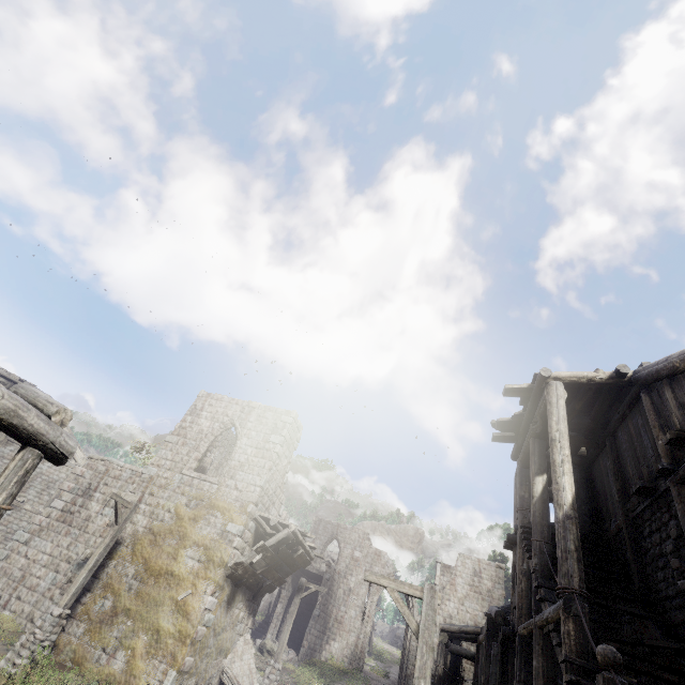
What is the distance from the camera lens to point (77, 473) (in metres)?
18.2

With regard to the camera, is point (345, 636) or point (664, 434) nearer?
point (664, 434)

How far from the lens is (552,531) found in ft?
34.5

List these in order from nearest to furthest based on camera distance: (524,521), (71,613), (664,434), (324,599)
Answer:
(664,434) → (524,521) → (71,613) → (324,599)

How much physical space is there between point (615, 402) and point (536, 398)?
243 centimetres

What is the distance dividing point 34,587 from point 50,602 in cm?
122

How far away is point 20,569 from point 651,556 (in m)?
23.3

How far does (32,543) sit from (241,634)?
35.0 ft

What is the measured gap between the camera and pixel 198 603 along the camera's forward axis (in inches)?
497

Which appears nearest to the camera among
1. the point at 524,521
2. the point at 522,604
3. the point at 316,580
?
the point at 522,604

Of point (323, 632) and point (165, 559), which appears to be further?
point (323, 632)

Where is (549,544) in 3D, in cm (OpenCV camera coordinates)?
(527, 514, 872)

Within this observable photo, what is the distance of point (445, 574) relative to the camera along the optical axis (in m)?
36.7

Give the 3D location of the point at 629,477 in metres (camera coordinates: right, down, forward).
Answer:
(7.62, 3.59, 9.08)

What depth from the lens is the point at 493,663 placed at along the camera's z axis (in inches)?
437

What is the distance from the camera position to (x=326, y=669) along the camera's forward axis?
25.5 m

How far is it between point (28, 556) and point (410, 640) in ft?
94.6

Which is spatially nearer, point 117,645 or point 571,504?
point 571,504

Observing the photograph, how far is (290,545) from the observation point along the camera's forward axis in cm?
1588

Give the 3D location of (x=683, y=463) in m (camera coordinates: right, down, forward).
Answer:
(6.84, 2.44, 6.87)

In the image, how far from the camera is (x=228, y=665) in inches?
567

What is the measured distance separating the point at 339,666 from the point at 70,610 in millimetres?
25709

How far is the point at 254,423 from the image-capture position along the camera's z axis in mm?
17844
